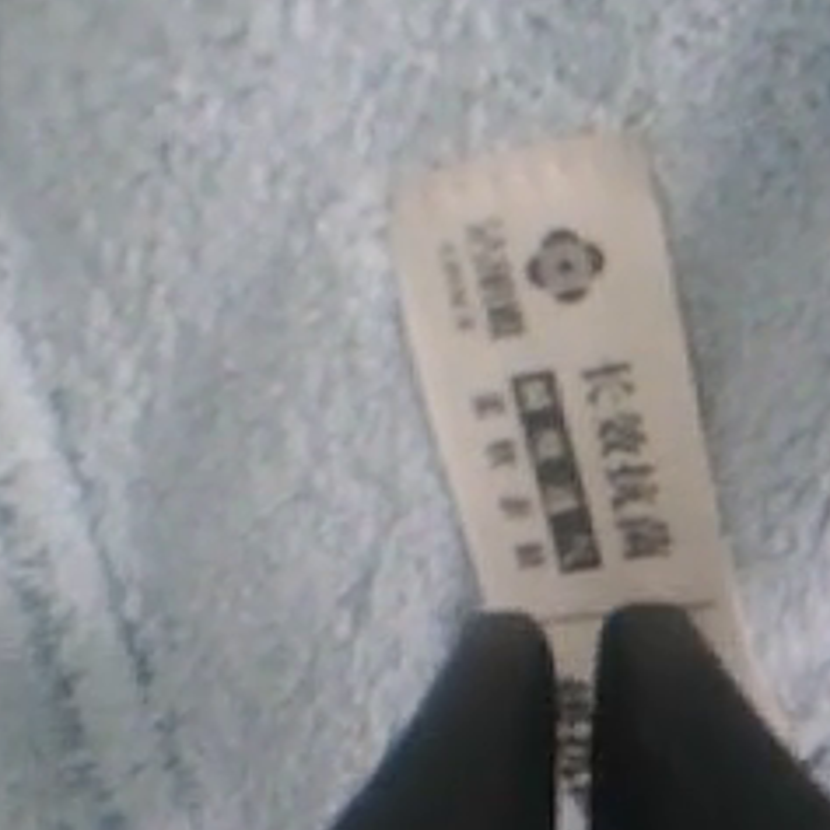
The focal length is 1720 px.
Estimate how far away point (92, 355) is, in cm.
13.7
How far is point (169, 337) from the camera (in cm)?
13.5
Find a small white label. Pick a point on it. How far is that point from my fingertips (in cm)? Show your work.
Where the fingertips would meet: at (591, 819), depth ≈ 12.0 cm
Small white label: at (530, 253), depth ≈ 13.0 cm
Ahead = object depth − fingertip depth = 13.0 − 12.0 = 1.0 cm
Right of the fingertips ≈ -0.4 cm
Down from the fingertips ≈ -4.0 cm
Distance = √(ahead² + right² + down²) = √(1.0² + (-0.4)² + (-4.0)²) = 4.1 cm
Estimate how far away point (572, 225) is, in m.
0.129
